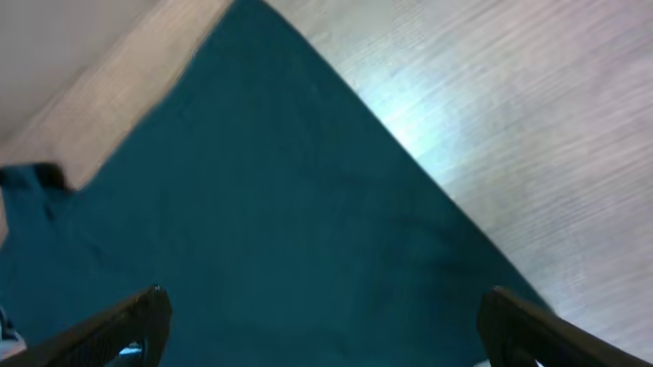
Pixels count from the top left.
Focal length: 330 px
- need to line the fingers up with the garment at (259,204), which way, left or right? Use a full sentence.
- The lateral correction needed for the garment at (259,204) is to the left.
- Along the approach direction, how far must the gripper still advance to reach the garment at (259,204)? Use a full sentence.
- Along where the gripper points, the separation between its tips and the garment at (259,204) is 28 cm.
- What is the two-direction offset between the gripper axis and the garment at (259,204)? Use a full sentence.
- The in-plane displacement from the gripper axis to the garment at (259,204) amounts to 8 cm to the left and 12 cm down.
